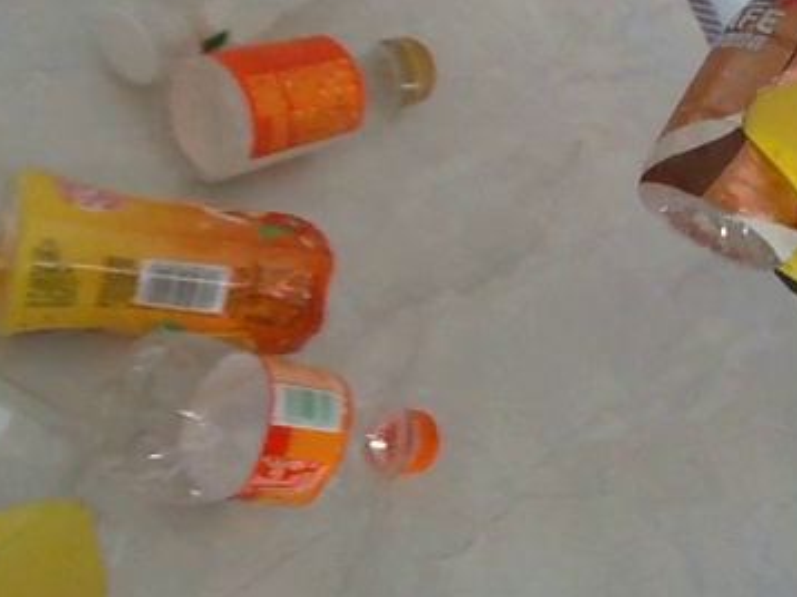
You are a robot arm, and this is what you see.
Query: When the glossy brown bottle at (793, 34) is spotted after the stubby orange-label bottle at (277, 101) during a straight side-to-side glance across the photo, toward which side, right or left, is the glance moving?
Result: right
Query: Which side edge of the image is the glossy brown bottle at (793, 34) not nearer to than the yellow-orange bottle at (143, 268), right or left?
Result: left
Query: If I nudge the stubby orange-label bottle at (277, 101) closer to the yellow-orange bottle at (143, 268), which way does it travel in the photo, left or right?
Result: left
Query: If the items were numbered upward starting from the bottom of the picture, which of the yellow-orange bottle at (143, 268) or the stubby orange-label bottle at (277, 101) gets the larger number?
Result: the stubby orange-label bottle
